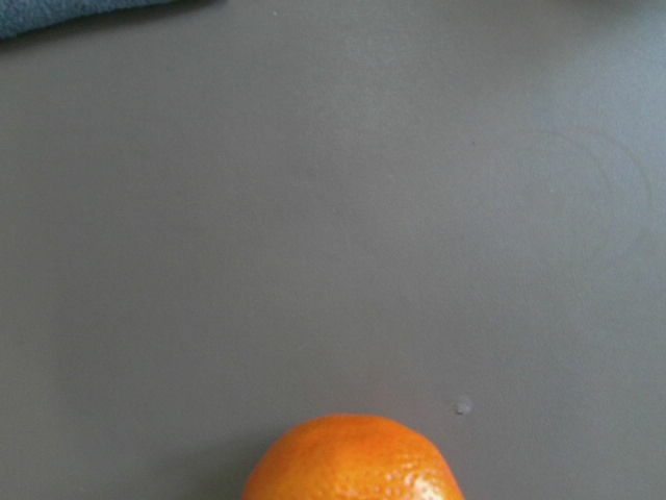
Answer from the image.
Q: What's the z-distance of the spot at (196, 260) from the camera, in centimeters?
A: ~18.3 cm.
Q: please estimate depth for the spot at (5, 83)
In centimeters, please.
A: ~19.1 cm.
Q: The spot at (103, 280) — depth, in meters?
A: ~0.181 m.
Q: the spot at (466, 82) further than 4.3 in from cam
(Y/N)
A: Y.
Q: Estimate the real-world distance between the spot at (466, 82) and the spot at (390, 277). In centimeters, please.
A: ~8.6 cm.
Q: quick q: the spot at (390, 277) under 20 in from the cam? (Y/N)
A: Y.
